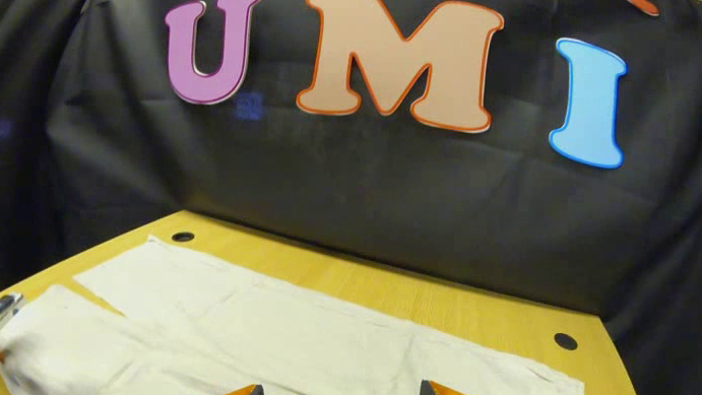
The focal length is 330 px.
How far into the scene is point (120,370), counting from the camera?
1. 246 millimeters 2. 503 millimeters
1

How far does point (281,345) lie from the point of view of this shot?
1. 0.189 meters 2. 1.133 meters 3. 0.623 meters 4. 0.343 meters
4

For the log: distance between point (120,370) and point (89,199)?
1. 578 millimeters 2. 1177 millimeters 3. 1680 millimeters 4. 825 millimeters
1

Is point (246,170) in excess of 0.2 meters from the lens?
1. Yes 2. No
1

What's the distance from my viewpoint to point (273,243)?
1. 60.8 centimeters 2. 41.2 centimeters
1

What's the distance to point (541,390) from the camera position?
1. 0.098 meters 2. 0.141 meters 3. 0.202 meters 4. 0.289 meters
4

